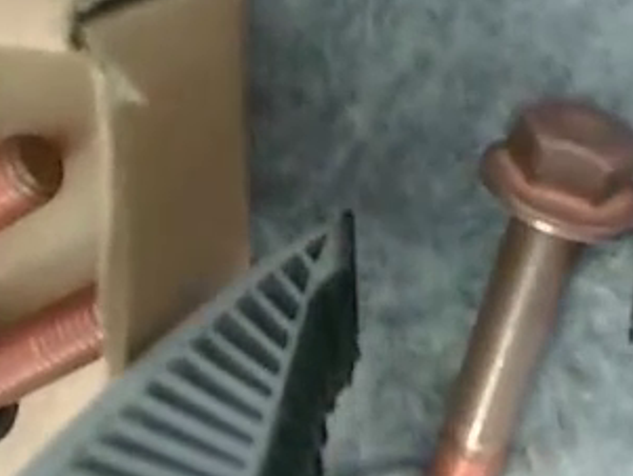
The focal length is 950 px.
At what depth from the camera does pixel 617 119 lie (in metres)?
0.118

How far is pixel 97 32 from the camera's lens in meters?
0.097

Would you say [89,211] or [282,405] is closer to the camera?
[282,405]

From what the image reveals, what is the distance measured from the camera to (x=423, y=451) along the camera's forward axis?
0.152 meters

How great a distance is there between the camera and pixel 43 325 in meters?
0.145

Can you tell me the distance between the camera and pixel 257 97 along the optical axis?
136 millimetres

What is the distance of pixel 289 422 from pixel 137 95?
0.038m

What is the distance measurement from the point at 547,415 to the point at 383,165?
46 mm

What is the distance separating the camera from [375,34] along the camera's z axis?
12.7 centimetres

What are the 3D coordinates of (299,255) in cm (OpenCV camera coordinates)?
(-0.2, 0.2, 12.1)

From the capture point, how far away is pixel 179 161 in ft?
0.388

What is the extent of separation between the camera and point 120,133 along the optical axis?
104mm

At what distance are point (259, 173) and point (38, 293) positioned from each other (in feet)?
0.146

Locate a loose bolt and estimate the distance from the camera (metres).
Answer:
(524, 325), 0.128 metres

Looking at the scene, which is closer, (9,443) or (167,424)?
(167,424)

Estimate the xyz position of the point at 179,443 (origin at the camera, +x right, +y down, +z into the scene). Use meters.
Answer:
(-0.013, 0.019, 0.097)
